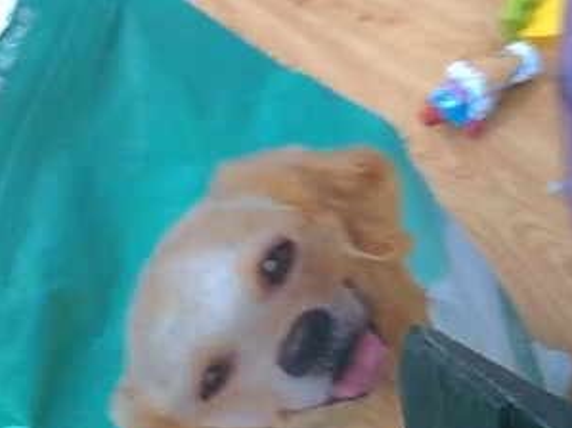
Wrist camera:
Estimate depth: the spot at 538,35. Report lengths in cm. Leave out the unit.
57
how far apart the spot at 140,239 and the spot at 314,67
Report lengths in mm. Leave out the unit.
462
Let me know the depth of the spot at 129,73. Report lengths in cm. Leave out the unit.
21
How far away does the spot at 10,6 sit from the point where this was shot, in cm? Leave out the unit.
19
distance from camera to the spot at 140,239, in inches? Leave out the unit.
8
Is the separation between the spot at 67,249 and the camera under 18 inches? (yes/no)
Yes.
